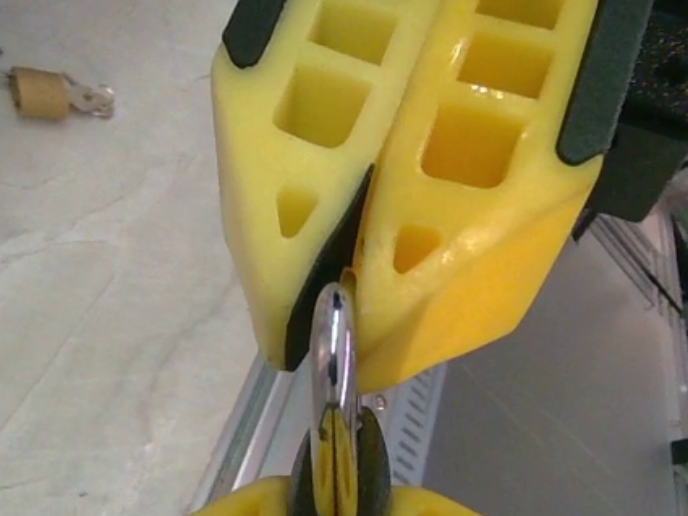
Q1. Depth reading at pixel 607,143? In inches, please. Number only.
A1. 3.0

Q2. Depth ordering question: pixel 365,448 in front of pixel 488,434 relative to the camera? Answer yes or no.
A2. yes

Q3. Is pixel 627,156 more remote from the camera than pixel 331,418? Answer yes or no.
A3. yes

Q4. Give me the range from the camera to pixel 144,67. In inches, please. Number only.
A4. 15.4

